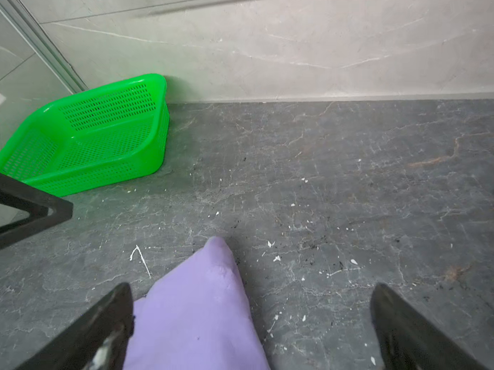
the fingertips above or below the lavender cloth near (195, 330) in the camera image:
Above.
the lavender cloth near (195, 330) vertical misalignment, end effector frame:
Down 21.4 centimetres.
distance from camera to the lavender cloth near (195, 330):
28.6 centimetres.
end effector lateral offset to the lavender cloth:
Left 6.6 centimetres.
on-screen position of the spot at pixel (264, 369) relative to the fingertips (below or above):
Below.
